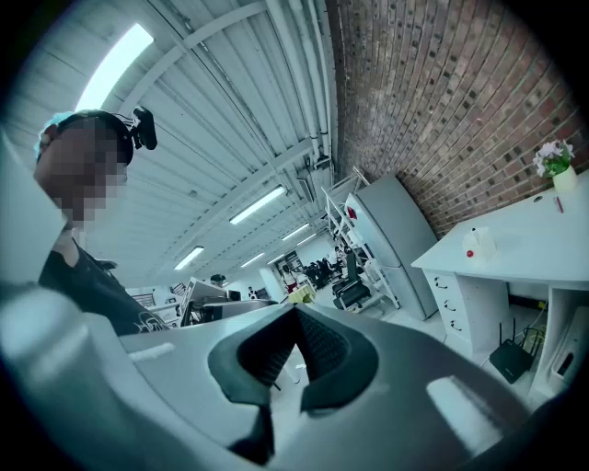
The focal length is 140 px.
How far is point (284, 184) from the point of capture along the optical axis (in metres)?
2.89

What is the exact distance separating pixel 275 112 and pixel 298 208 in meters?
2.60

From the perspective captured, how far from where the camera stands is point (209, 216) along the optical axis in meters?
2.36

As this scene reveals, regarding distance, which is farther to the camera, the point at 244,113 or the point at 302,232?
the point at 302,232

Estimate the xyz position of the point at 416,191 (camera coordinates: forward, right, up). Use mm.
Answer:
(1060, 1183, 417)

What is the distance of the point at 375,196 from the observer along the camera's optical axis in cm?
119.7

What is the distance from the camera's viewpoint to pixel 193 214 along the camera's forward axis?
7.483 ft

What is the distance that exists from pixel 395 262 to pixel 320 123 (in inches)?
70.40

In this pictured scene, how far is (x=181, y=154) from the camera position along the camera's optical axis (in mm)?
1276

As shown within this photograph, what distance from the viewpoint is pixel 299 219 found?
13.291 feet

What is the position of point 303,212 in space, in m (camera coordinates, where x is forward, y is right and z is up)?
(3.986, 0.260, 0.633)

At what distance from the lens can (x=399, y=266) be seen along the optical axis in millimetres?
1064

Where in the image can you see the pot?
(565,179)

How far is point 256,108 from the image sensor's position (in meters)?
1.27

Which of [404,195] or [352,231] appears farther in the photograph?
[352,231]

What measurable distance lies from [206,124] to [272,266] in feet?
12.44

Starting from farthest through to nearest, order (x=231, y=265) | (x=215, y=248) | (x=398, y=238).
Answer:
(x=231, y=265)
(x=215, y=248)
(x=398, y=238)

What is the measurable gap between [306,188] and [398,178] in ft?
6.55
